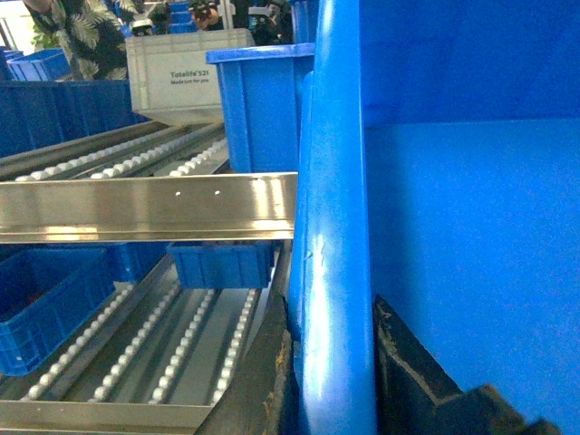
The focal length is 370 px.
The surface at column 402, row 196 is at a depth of 10.5 inches.
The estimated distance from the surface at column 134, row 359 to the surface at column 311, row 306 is 43.6 inches.
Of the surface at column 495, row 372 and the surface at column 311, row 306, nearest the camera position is the surface at column 311, row 306.
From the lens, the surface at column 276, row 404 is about 2.5 inches away.
